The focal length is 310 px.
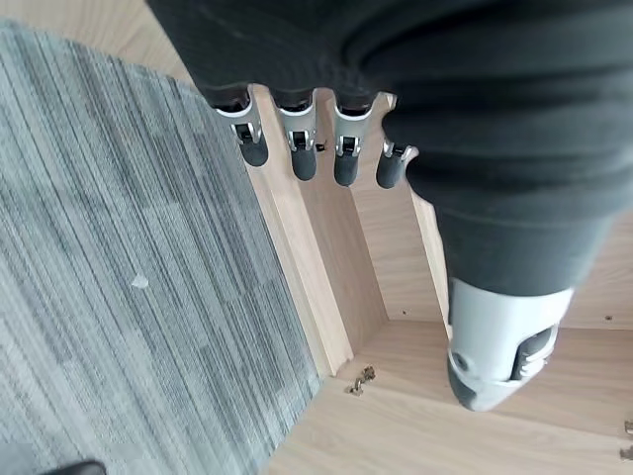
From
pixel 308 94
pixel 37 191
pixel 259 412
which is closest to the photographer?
pixel 308 94

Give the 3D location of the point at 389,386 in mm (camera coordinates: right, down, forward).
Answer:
(159, 323, 758)

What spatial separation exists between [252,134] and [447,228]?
10.3 centimetres

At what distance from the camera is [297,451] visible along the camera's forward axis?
0.69 meters

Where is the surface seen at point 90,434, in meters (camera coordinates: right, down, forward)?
(-0.388, 0.301, 0.515)

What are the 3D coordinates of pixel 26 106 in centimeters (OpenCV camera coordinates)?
(-48.1, -23.8, 49.8)

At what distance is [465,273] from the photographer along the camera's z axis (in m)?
0.06

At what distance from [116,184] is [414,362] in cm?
77.2

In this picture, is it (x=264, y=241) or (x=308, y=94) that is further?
(x=264, y=241)

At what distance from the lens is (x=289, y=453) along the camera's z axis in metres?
0.70

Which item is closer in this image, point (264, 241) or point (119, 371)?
point (119, 371)

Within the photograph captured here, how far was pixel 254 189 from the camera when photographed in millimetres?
801

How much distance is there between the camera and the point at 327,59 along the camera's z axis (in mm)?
62

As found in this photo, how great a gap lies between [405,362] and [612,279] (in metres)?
0.50

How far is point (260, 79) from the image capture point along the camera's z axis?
0.07m

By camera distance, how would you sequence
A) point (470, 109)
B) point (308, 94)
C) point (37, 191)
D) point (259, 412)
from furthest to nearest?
point (259, 412) → point (37, 191) → point (308, 94) → point (470, 109)

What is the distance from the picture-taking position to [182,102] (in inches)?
27.27

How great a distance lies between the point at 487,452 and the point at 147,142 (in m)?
0.86

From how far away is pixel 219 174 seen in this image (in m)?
0.74

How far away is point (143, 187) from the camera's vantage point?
0.62m

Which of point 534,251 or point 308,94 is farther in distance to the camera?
point 308,94

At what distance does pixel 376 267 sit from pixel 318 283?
293 millimetres

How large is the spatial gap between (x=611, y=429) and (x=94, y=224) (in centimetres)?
93.2
